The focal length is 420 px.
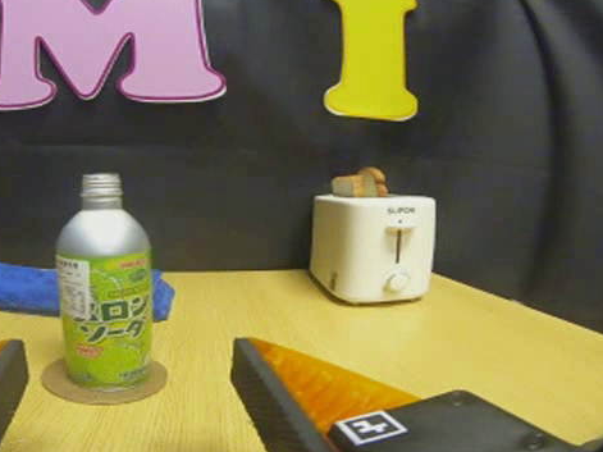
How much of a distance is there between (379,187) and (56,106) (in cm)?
47.4

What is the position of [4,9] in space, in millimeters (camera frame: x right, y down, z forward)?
(-409, -381, 407)

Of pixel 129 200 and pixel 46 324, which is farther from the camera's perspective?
pixel 129 200

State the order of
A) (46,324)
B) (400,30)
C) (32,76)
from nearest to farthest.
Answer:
(46,324), (32,76), (400,30)

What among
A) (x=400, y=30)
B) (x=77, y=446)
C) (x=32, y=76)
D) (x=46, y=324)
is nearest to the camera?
(x=77, y=446)

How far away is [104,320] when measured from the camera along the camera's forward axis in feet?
0.774

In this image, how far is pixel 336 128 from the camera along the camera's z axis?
621 mm

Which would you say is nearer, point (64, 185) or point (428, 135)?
point (64, 185)

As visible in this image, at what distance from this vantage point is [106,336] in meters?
0.241

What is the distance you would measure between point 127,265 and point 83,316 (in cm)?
5.1

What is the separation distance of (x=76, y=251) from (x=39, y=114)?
40.0cm

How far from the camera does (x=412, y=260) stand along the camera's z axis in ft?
1.605

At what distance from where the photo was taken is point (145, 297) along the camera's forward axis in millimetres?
255

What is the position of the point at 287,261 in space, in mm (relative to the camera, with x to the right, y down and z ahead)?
(-21, 65, 668)

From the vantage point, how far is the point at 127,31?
0.486 m

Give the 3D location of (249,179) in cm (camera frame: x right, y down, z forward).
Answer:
(-7.8, -7.8, 60.4)

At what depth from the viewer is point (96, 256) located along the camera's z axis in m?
0.224

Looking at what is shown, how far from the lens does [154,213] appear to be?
57.4 centimetres

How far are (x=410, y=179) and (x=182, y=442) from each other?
57.4 cm

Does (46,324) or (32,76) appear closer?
(46,324)

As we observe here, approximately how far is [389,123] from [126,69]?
422 mm

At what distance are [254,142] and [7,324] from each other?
1.428 ft

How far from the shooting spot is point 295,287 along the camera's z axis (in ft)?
1.924
